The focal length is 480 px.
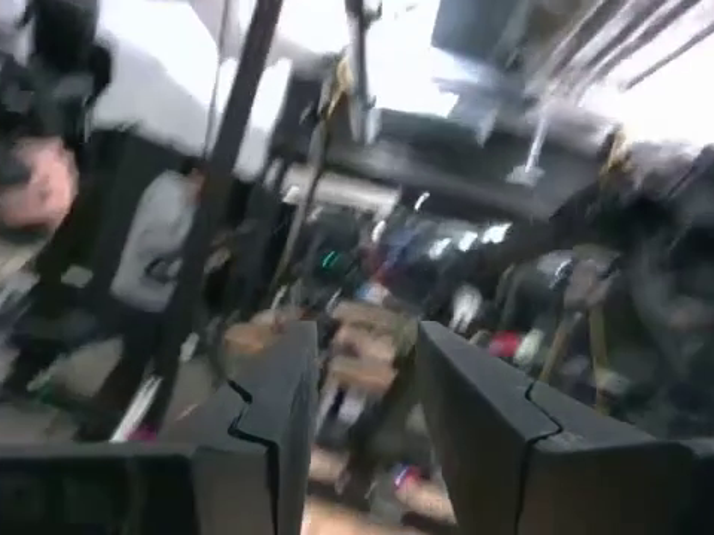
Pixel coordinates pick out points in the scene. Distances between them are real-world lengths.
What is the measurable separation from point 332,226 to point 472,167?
1.546 metres

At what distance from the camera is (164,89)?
3.931m

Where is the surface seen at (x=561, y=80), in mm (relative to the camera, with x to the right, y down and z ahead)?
(1440, -1319, 3456)

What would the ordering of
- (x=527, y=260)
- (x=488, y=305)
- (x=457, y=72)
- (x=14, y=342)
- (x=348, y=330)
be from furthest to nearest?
(x=457, y=72) → (x=348, y=330) → (x=14, y=342) → (x=488, y=305) → (x=527, y=260)

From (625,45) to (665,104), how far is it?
945mm

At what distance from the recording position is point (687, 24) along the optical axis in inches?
98.91

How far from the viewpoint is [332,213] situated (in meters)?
5.080

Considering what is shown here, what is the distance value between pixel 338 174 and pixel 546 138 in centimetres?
209.8

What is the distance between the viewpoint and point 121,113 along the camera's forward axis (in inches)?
151.22

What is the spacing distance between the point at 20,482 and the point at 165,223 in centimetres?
207.1

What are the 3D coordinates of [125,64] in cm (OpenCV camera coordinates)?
(-191.9, -168.3, 387.0)

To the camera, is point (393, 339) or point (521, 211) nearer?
point (393, 339)

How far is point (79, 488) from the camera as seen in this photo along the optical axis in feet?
0.108

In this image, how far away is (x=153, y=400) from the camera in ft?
2.560

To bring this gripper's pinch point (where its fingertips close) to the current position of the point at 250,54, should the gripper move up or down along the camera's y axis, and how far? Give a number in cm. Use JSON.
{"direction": "up", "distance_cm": 37.0}

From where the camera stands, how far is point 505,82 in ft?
11.364

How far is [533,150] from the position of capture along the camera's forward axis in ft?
15.661

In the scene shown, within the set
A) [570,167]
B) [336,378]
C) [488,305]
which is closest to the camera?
[488,305]

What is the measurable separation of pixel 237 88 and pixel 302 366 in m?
0.789

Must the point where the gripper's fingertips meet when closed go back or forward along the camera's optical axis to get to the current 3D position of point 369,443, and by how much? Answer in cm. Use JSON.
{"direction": "forward", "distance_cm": 66.2}

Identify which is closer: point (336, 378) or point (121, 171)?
point (336, 378)

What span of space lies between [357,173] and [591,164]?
228.4 centimetres

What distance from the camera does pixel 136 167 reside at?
11.907ft

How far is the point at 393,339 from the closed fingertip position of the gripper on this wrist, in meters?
1.897

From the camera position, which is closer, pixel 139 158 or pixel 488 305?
pixel 488 305

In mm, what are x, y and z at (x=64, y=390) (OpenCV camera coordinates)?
(-530, 223, 846)

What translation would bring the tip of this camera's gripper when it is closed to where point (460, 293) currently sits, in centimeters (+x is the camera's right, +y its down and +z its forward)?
(13.9, 1.9, 57.9)
